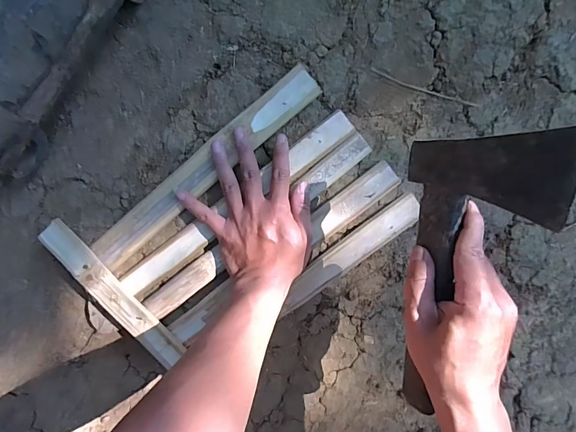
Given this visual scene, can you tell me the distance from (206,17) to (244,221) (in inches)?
9.49

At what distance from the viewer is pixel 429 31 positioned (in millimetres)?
448

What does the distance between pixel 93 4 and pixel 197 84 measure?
0.419 feet

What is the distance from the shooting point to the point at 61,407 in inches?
17.91

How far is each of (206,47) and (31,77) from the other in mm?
187

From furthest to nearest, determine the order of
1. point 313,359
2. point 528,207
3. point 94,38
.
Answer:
point 313,359, point 94,38, point 528,207

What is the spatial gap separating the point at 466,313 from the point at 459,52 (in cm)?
31.6

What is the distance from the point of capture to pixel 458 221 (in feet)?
1.050

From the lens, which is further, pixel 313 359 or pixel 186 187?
pixel 313 359

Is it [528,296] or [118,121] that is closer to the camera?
[118,121]

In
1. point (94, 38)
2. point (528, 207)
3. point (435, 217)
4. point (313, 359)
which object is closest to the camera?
point (528, 207)

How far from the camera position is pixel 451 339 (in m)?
0.293

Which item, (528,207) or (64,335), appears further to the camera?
(64,335)

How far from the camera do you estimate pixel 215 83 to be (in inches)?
17.03

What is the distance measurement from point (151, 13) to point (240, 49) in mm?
109

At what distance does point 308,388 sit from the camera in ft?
1.564

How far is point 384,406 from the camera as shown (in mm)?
492

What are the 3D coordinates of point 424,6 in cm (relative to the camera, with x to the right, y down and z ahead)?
(15.6, -24.1, 44.4)

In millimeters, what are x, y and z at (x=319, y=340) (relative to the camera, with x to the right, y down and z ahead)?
(39, 157, 478)

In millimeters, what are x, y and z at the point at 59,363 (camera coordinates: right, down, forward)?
(-285, 183, 445)

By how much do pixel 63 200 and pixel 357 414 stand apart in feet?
1.483

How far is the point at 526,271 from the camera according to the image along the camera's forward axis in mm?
505

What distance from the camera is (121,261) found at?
1.395 feet
